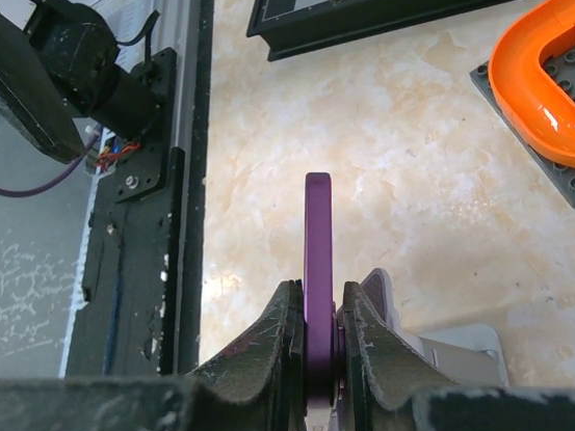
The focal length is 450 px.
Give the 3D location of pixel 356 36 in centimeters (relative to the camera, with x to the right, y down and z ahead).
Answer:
(6.4, -16.3, 41.1)

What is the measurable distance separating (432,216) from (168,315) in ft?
0.809

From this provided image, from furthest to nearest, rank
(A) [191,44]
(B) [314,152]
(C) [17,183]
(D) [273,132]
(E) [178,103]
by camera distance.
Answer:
1. (C) [17,183]
2. (A) [191,44]
3. (E) [178,103]
4. (D) [273,132]
5. (B) [314,152]

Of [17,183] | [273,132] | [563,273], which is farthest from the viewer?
[17,183]

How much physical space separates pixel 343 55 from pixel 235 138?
0.130m

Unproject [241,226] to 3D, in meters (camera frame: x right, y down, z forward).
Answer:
(-0.038, 0.010, 0.399)

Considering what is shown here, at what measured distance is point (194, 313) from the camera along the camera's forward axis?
0.399 m

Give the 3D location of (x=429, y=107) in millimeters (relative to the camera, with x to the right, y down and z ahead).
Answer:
(110, -84, 340)

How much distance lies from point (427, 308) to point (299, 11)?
11.33 inches

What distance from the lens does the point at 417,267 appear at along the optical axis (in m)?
0.296

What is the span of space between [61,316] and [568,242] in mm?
464

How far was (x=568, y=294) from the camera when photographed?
9.40 inches

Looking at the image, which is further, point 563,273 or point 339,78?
point 339,78

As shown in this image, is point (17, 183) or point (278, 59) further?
point (17, 183)

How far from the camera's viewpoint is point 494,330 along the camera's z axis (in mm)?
251

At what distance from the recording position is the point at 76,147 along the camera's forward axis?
14.3 centimetres

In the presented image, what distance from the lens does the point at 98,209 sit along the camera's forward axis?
0.517 meters

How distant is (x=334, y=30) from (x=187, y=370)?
32.7cm

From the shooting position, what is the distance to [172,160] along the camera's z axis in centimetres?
48.8

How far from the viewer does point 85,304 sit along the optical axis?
461 mm

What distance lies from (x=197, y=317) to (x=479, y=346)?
0.239 m

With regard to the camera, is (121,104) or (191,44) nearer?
(121,104)

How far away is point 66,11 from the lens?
41.9cm
